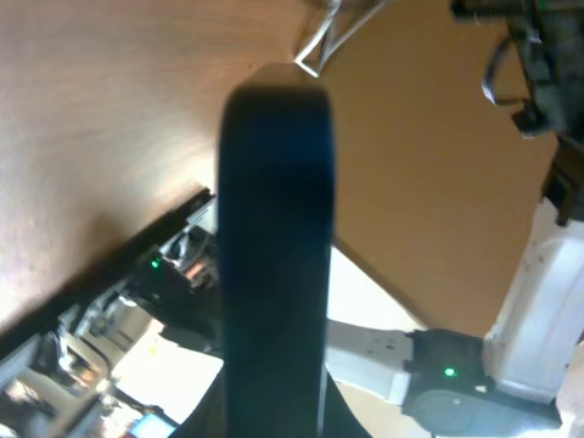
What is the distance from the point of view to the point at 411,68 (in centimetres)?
78.1

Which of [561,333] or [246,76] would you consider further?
[246,76]

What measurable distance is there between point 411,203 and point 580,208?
0.591 meters

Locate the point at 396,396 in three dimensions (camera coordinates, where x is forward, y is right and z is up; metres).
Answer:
(0.396, 0.104, -0.177)

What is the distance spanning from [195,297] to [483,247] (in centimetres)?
65.1

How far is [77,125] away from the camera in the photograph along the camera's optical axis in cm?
21.0

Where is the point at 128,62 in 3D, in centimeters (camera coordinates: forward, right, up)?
(21.1, -8.9, 8.5)

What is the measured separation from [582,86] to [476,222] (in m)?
0.618

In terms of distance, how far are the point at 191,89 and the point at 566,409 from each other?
108.76 inches

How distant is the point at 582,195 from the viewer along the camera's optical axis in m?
0.283

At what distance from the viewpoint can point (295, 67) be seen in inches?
21.76

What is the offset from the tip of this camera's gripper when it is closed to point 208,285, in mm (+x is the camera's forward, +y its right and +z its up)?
(402, -102, -50)

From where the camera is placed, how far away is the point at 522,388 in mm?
357

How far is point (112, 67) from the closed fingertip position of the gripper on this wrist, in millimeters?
179

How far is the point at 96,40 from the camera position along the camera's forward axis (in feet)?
0.584

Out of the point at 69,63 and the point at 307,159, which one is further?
the point at 69,63

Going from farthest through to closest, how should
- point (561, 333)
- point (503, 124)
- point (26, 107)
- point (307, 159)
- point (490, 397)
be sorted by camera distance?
point (503, 124)
point (490, 397)
point (561, 333)
point (26, 107)
point (307, 159)

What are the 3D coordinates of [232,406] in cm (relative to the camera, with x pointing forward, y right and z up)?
(6.5, -1.0, -3.1)

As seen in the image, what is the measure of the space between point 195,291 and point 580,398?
2.600 metres

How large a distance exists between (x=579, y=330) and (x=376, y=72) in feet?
2.027

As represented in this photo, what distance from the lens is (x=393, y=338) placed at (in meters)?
0.419

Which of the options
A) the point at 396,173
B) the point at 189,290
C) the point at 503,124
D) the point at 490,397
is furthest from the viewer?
the point at 396,173

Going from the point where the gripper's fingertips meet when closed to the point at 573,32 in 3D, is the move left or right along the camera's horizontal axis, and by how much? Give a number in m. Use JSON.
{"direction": "right", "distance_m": 0.175}

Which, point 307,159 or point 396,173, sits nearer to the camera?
point 307,159

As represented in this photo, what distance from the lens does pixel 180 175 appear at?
1.467ft

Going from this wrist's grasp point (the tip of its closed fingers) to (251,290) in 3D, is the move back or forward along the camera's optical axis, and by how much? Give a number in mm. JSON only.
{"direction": "back", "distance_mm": 37}

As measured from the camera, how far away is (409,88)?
2.610 ft
